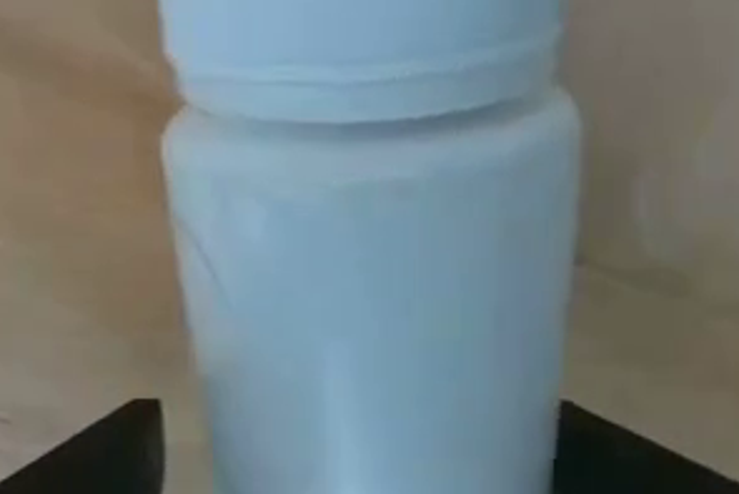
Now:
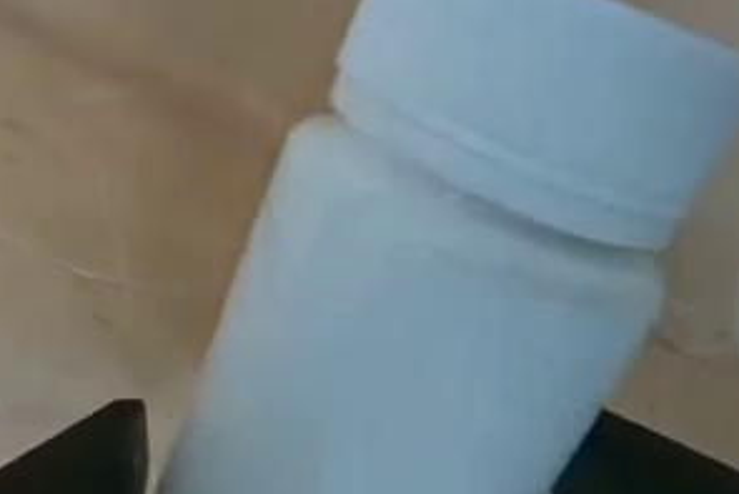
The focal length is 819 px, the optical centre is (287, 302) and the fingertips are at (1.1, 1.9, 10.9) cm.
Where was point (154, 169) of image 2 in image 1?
[14, 123]
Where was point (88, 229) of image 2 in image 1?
out of view
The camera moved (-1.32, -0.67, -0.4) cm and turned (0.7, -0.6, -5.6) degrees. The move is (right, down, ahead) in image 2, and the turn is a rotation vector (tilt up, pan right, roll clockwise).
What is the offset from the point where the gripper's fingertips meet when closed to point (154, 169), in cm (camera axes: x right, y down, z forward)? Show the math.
Match in image 1: (14, 123)
Lens distortion: small
With the camera's turn undone = (14, 123) rotated by (-0.7, 0.6, 5.6) degrees = (42, 109)
Disparity in x = 42 - 154 = -112 px
Pixels from centre = 42 - 287 = -245 px
Depth = (focal length × move right - pixels from centre × move ahead) / disparity = (819 × (-1.32) - (-245) × (-0.4)) / (-112) = (-1081.08 - 98) / (-112) = -1179.08 / (-112) = 10.5 cm
Right of the camera = (x - centre x) × depth / focal length = (154 - 287) × 10.5 / 819 = -1.7 cm
Down from the camera = (y - centre y) × depth / focal length = (169 - 302) × 10.5 / 819 = -1.7 cm
From the fingertips = (right, down, depth) - fingertips = (-1.7, -1.7, 10.5) - (1.1, 1.9, 10.9) = (-2.8, -3.6, -0.4) cm
Would the fingertips close on that exact spot? no
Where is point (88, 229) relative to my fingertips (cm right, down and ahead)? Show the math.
Match in image 1: out of view, so can't triangulate
Depth by eye ≈ 10.4 cm
Right of the camera = (x - centre x) × depth / focal length = (88 - 287) × 10.4 / 819 = -2.5 cm
Down from the camera = (y - centre y) × depth / focal length = (229 - 302) × 10.4 / 819 = -0.9 cm
From the fingertips = (right, down, depth) - fingertips = (-2.5, -0.9, 10.4) - (1.1, 1.9, 10.9) = (-3.6, -2.8, -0.5) cm
Would the fingertips close on that exact spot? no
